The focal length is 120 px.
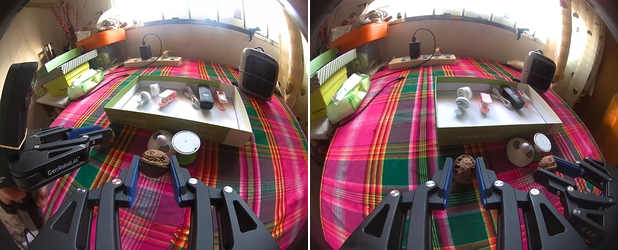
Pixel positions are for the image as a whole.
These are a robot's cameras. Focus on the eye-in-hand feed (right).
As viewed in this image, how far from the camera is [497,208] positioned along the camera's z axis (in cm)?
6.6

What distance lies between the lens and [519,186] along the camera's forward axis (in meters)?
0.131

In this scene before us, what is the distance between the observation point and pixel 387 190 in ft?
0.347

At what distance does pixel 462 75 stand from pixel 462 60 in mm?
196

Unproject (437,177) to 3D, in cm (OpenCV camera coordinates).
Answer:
(-2.1, 3.7, 8.7)

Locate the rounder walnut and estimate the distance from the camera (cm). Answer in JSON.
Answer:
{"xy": [464, 168], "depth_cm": 10.1}

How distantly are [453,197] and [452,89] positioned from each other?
211 millimetres

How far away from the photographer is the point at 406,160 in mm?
137

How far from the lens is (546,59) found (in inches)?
9.95

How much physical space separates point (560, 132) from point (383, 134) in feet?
1.213

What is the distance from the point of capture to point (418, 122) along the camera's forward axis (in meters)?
0.182

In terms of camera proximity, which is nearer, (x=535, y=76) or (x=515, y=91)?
(x=515, y=91)

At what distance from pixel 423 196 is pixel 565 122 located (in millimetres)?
384

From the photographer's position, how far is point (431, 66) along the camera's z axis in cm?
36.3

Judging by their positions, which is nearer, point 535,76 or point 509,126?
point 509,126

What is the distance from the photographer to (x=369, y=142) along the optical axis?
14.2 centimetres

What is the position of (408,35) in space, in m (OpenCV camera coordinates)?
(-0.257, -0.442, 0.372)

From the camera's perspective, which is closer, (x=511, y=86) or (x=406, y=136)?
(x=406, y=136)
